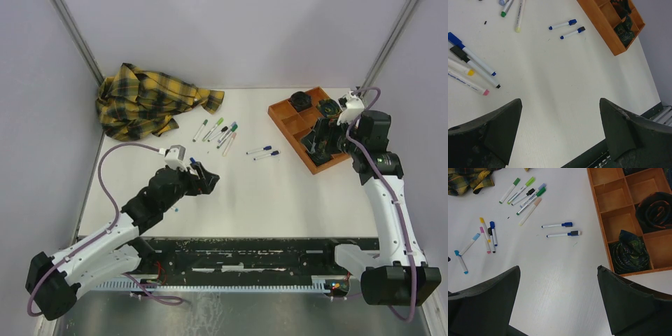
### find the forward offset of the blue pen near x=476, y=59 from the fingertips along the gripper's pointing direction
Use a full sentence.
Along the gripper's pointing direction, the blue pen near x=476, y=59 lies ahead of the fingertips by 4.6 in.

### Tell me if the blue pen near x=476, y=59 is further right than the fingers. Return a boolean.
false

